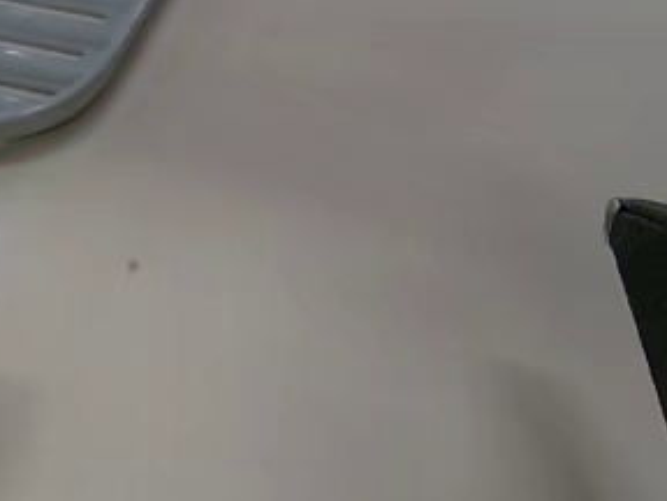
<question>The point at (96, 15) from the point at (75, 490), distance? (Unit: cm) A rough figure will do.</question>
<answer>9</answer>
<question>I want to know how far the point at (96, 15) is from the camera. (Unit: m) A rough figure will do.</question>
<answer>0.16</answer>
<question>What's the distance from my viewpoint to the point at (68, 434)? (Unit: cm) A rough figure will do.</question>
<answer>11</answer>
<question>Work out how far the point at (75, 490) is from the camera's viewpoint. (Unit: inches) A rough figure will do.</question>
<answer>4</answer>
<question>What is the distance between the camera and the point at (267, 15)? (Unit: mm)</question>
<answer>163</answer>
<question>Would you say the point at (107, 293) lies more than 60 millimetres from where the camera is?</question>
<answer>Yes.</answer>
